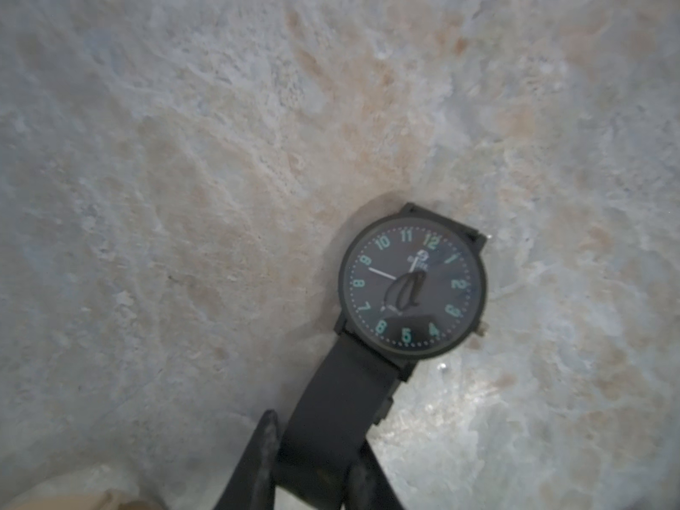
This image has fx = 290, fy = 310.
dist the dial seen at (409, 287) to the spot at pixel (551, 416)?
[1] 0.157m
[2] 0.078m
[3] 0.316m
[2]
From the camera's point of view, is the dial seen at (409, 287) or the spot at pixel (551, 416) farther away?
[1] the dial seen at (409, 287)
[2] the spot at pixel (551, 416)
[2]
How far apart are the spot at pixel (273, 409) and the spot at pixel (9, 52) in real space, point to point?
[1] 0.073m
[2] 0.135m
[2]
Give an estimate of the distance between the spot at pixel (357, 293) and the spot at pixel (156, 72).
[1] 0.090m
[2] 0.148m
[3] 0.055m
[1]
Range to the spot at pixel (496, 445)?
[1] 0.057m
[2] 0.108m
[2]
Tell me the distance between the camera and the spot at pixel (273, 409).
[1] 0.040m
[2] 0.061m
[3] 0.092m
[3]
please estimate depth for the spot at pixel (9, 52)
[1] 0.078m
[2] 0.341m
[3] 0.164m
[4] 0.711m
[1]
